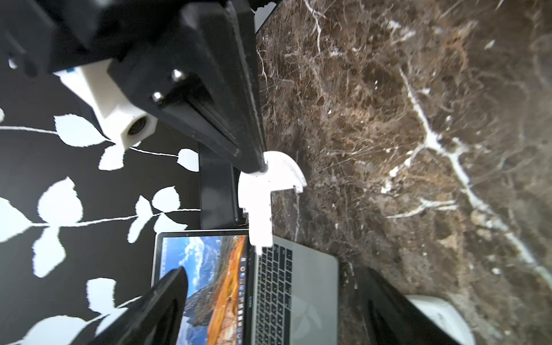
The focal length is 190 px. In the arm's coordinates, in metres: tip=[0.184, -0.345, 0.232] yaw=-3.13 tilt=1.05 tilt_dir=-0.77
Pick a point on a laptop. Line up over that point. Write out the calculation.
Laptop: pixel (265, 300)
Spot straight below the gripper: (415, 235)
Error right in the picture: about -0.279 m
Error up in the picture: about -0.149 m
Picture right, in the arm's axes = (cos(yaw), sin(yaw)) = (cos(-3.13), sin(-3.13)) = (-1.000, -0.012)
Picture up, in the arm's axes = (-sin(yaw), cos(yaw)) = (0.012, -1.000)
Move = error right * picture right + error up * picture up = -0.279 * (-1.000, -0.012) + (-0.149) * (0.012, -1.000) = (0.277, 0.152) m
Target = tip + move = (0.184, -0.345) + (0.277, 0.152) = (0.461, -0.193) m
Distance to move = sqrt(0.277^2 + 0.152^2) = 0.316 m
Lined up to begin with (within 0.02 m)? 0.316 >= 0.02, so no
